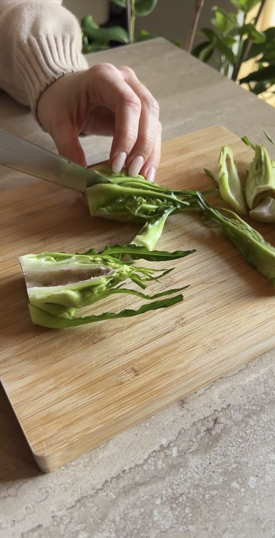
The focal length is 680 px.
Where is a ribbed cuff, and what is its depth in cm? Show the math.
Location: (46, 64)
Edges: (25, 86), (75, 39)
Span in the image = √((75 - 25)² + (86 - 39)²) = 69 px
Actual span ≈ 7.0 cm
Depth = focal length × actual span / span in the image = 680 × 7.0 / 69 = 69.0 cm
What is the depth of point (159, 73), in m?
0.854
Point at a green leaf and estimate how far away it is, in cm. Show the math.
Location: (86, 319)
Edges: (32, 321), (183, 299)
Span in the image = √((183 - 32)² + (321 - 299)²) = 153 px
Actual span ≈ 11.4 cm
Depth = focal length × actual span / span in the image = 680 × 11.4 / 153 = 50.7 cm
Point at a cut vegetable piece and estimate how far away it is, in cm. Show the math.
Location: (90, 282)
Edges: (27, 290), (193, 251)
Span in the image = √((193 - 27)² + (290 - 251)²) = 171 px
Actual span ≈ 13.2 cm
Depth = focal length × actual span / span in the image = 680 × 13.2 / 171 = 52.5 cm
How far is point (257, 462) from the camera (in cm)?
47.8
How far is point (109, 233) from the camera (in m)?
0.590
